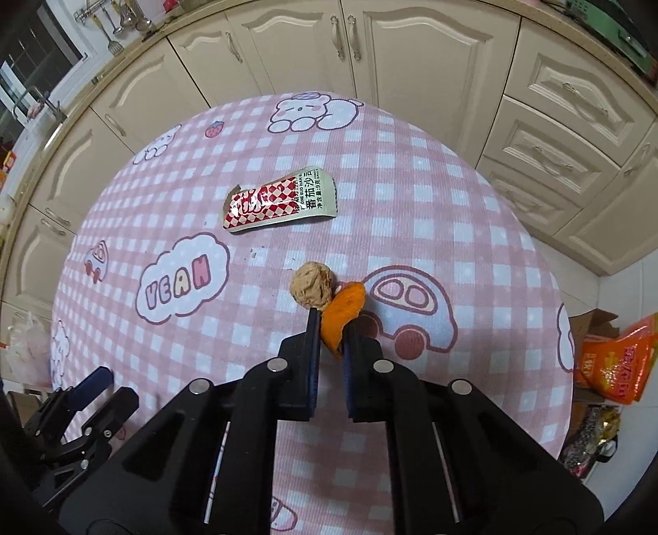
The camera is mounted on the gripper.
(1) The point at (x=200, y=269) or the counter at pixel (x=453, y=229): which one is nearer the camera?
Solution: counter at pixel (x=453, y=229)
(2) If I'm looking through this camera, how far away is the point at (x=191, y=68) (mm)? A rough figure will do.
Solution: 763
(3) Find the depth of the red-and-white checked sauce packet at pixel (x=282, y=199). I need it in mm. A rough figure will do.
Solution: 151
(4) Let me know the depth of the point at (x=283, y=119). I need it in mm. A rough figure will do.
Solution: 196
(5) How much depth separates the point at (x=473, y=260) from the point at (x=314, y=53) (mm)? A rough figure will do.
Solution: 434
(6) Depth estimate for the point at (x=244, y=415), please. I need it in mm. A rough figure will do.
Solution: 56
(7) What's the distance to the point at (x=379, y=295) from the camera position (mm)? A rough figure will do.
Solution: 130
